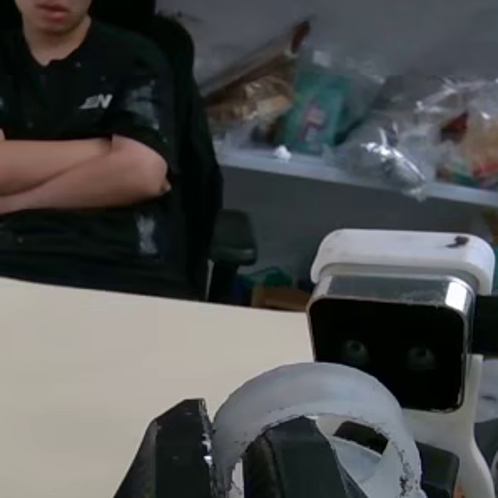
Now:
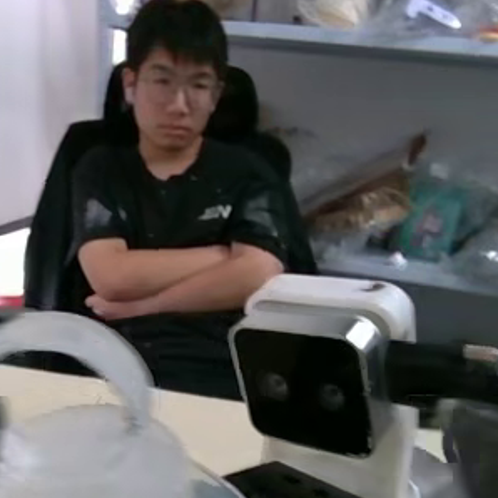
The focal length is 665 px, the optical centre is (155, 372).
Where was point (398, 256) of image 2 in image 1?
[282, 149]
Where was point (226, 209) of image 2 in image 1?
[106, 98]
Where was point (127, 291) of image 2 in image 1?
[3, 185]
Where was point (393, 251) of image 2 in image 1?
[278, 144]
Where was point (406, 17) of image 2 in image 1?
out of view
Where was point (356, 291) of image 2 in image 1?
moved
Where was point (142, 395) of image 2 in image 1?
moved
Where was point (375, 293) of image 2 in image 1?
moved
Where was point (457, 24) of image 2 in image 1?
out of view
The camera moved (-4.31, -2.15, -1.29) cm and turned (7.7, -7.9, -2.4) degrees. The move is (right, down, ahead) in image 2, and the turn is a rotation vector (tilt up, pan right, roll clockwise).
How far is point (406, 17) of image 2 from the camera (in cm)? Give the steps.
Match in image 1: out of view, so can't triangulate
Depth by eye ≈ 129.4 cm
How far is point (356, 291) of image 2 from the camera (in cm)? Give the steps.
Match in image 1: it moved, so can't triangulate
Depth by eye ≈ 18.2 cm
